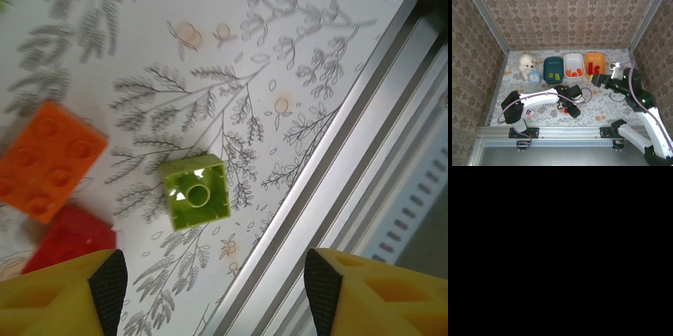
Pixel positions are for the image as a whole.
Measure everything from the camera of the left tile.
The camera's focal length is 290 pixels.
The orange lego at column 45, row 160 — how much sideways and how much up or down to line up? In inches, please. left: 2.9in, up: 0.6in
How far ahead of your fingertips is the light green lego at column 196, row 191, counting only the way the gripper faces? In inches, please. around 2.4in
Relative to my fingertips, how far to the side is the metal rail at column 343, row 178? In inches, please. right: 3.6in
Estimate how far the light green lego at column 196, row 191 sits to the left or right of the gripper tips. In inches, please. left: 0.4in
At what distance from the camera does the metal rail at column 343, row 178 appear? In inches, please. around 8.0in
